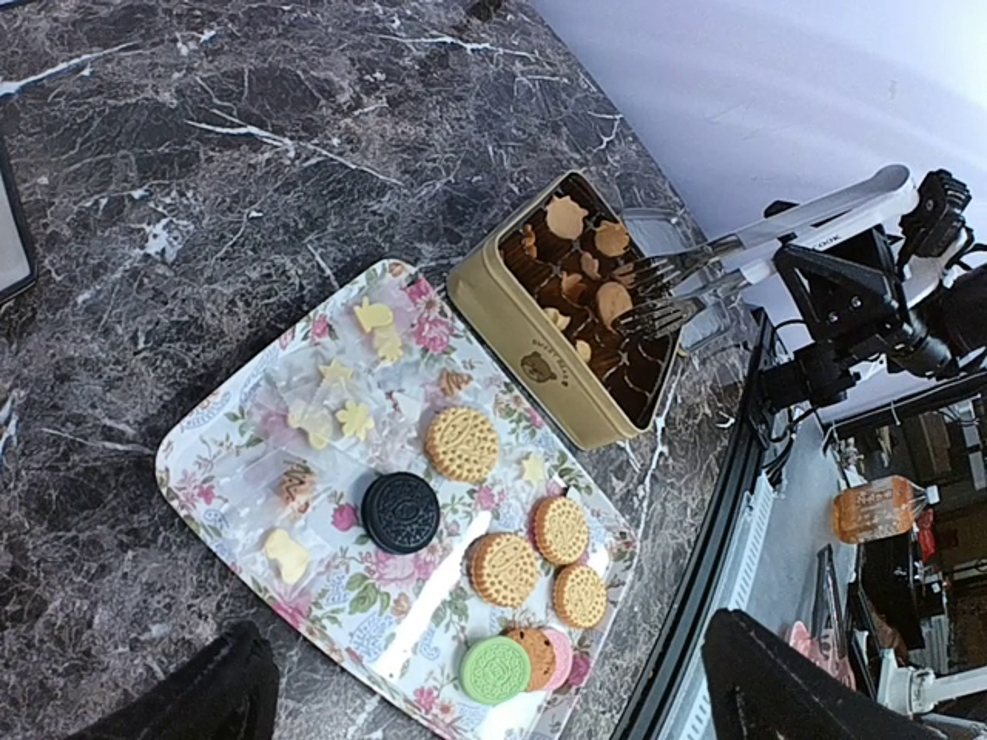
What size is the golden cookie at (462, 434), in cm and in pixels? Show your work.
Real span ≈ 4.6 cm
Endpoints: (462, 407), (462, 481)
Span in the image = 481 − 407 = 74 px
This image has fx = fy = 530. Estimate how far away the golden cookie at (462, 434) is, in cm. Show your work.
Distance = focal length × real span / span in the image = 530 × 4.6 / 74 = 32.9 cm
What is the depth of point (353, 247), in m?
0.340
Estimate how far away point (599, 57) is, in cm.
76.8
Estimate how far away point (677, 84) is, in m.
0.723
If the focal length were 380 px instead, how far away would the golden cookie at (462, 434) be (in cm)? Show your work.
Distance = focal length × real span / span in the image = 380 × 4.6 / 74 = 23.6 cm
